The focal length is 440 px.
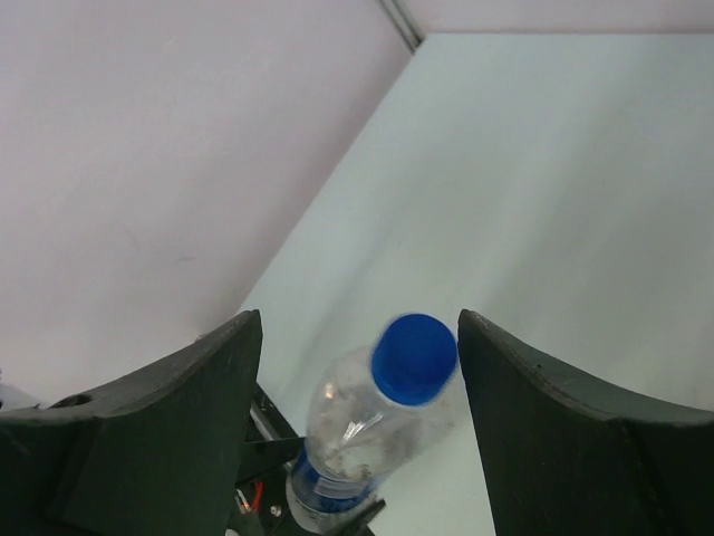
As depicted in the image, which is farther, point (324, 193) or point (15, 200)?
point (324, 193)

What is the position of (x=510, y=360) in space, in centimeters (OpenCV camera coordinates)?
(3.3, 2.0, 9.7)

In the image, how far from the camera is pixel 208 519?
0.099 metres

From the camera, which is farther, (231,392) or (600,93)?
(600,93)

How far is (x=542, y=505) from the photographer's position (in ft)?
0.262

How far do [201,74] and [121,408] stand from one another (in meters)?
0.731

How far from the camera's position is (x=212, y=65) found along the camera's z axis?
0.689 meters

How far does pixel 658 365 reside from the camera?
1.319 ft

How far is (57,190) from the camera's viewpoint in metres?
0.629

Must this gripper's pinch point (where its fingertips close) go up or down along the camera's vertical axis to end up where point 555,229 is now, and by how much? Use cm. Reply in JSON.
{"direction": "up", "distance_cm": 6.7}

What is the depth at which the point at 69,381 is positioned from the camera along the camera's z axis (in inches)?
29.36

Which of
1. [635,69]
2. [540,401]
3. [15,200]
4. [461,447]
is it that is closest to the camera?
[540,401]

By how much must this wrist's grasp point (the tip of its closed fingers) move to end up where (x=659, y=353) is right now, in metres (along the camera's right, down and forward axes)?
(0.281, 0.061, 0.256)

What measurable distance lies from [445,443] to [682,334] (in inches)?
10.24

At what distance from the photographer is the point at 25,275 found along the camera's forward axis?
0.645 metres

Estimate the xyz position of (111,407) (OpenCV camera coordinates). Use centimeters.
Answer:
(-4.2, 2.3, 7.2)

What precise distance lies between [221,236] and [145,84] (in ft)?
0.912

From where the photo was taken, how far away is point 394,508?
492 millimetres

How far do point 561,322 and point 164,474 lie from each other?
0.467 metres

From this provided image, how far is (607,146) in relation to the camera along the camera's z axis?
525mm

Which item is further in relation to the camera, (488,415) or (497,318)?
(497,318)

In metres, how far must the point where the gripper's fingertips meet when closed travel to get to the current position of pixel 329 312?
0.539

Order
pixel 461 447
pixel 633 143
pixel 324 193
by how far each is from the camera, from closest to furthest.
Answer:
pixel 461 447 < pixel 633 143 < pixel 324 193

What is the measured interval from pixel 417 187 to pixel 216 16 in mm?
407

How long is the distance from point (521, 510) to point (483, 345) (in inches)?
1.58

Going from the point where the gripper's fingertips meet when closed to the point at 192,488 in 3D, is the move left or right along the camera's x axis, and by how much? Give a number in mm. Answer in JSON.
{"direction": "left", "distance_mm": 35}

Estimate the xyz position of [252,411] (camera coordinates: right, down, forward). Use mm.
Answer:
(-168, 216, 670)
